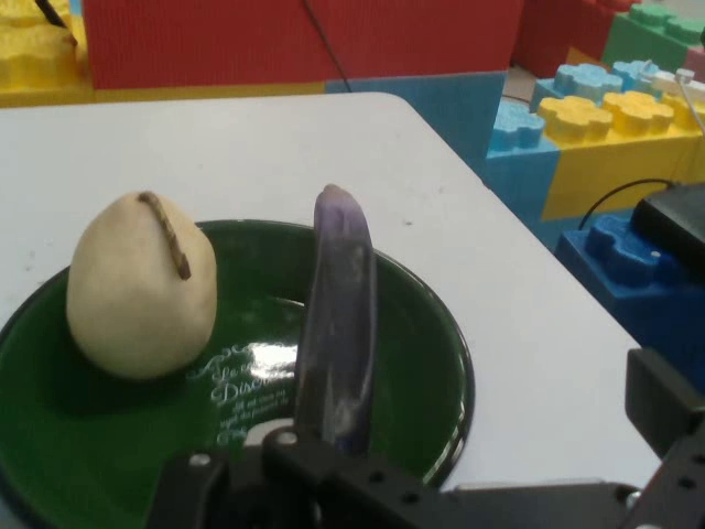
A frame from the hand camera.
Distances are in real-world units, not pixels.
**Question:** Can you measure the point at (280,185) to the point at (512,479)?
**Answer:** 28.4 cm.

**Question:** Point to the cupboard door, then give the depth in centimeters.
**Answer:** I can't answer that: there isn't a cupboard door in the photo.

**Question:** Locate the eggplant and estimate the distance from the camera (centimeters).
**Answer:** (342,320), 31.5 cm

**Question:** green plate visible?
**Answer:** Yep.

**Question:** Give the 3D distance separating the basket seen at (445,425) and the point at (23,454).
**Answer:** I can't tell, because I don't see any basket.

**Question:** Depth estimate for the point at (191,471), please.
**Answer:** 12.0 cm.

